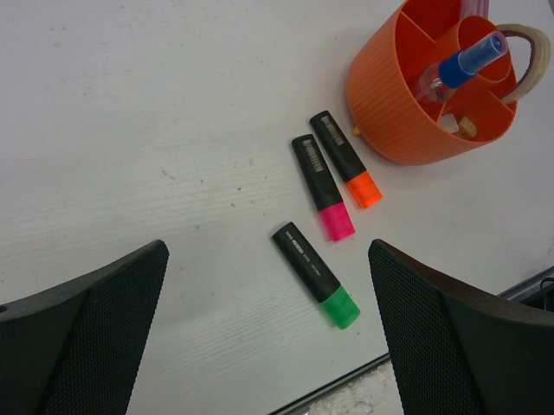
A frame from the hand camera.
> Estimate depth: the spot at pixel (450,141). Give it in millimetres.
284 mm from the camera.
> What's the camera depth reading for the spot at pixel (356,67) in millimetres?
It's roughly 322 mm from the lens.
> How far is the spot at pixel (169,346) from where the picture was taken in millimetres?
That's 256 mm.
> Which sits closer to the camera, the spot at pixel (288,66) or the spot at pixel (106,367), in this frame?
The spot at pixel (106,367) is closer.
> Need to know if the spot at pixel (223,288) is further from the camera than the spot at pixel (122,306).
yes
